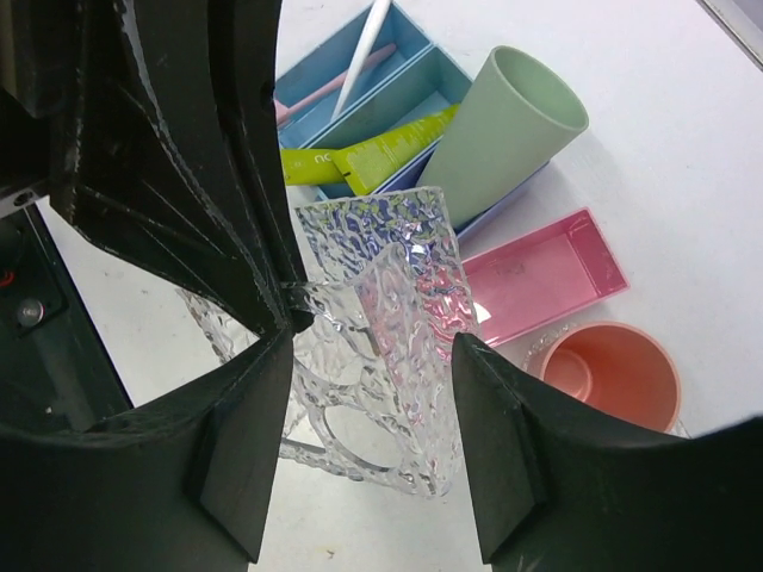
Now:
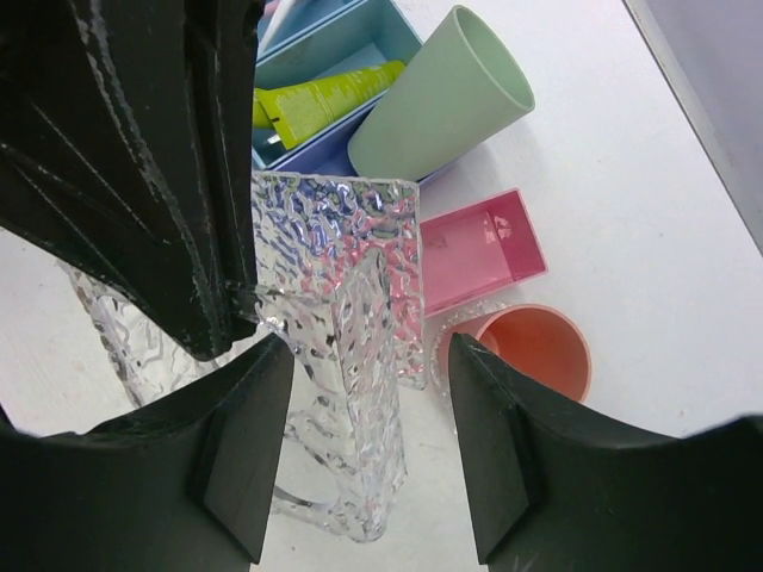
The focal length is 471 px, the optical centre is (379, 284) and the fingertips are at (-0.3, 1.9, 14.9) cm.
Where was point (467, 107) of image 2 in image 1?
[514, 138]
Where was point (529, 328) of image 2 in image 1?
[611, 347]
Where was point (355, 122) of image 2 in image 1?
[420, 165]
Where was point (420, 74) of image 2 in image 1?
[467, 114]
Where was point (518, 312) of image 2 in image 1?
[591, 330]
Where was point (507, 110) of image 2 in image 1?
[555, 133]
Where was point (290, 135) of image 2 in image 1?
[361, 185]
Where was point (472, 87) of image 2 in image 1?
[516, 118]
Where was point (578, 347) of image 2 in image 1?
[663, 366]
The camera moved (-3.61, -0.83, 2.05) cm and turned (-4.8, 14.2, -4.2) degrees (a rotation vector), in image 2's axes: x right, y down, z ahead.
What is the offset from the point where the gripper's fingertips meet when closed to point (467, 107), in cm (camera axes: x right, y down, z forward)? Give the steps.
In image 1: (514, 138)
Lens distortion: small
Corrected for the turn = (514, 138) rotated by (4.8, -14.2, 4.2) degrees = (407, 107)
Parallax in x = 407 - 467 = -60 px
Pixels from centre = 407 - 379 = 28 px
Depth = (focal length * move right - pixels from centre * move ahead) / parallax = (471 * (-3.61) - 28 * 2.05) / (-60) = (-1700.31 - 57.4) / (-60) = -1757.71 / (-60) = 29.3 cm
Right of the camera ~ 5.6 cm
Down from the camera ~ -11.1 cm
From the fingertips = (right, down, depth) - fingertips = (5.6, -11.1, 29.3) - (-0.3, 1.9, 14.9) = (5.9, -13.0, 14.4) cm
Would closing now pinch that exact spot? no
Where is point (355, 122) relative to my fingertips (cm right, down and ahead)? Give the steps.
In image 1: (420, 165)
Lens distortion: small
Corrected for the turn = (420, 165) rotated by (4.8, -14.2, 4.2) degrees = (313, 120)
Parallax in x = 313 - 355 = -42 px
Pixels from centre = 313 - 379 = -66 px
Depth = (focal length * move right - pixels from centre * move ahead) / parallax = (471 * (-3.61) - (-66) * 2.05) / (-42) = (-1700.31 - (-135.3)) / (-42) = -1565.01 / (-42) = 37.3 cm
Right of the camera = (x - centre x) * depth / focal length = (355 - 379) * 37.3 / 471 = -1.9 cm
Down from the camera = (y - centre y) * depth / focal length = (122 - 284) * 37.3 / 471 = -12.8 cm
From the fingertips = (right, down, depth) - fingertips = (-1.9, -12.8, 37.3) - (-0.3, 1.9, 14.9) = (-1.6, -14.7, 22.4) cm
Would closing now pinch that exact spot? no
